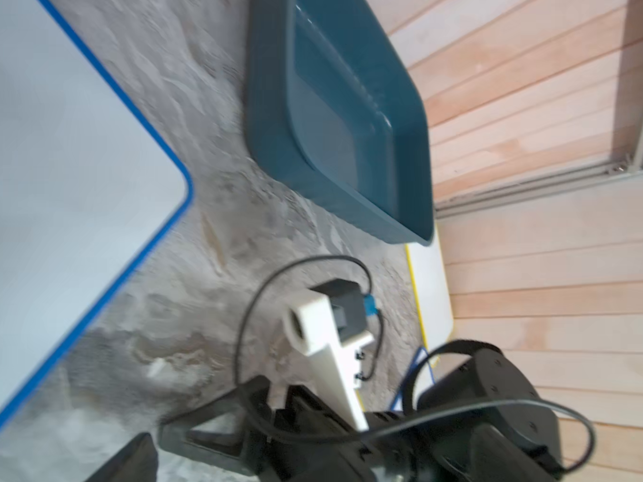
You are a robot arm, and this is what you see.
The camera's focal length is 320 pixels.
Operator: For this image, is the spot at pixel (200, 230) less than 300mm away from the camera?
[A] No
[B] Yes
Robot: B
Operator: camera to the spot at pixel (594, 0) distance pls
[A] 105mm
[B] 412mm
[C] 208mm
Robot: B
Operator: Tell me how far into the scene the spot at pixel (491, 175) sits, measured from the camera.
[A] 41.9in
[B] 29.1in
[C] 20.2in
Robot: B
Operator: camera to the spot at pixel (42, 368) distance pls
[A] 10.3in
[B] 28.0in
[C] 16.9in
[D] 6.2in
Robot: D
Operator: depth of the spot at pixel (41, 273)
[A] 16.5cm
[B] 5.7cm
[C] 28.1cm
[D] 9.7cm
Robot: A
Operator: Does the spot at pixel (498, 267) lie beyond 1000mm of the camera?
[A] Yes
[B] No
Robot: B
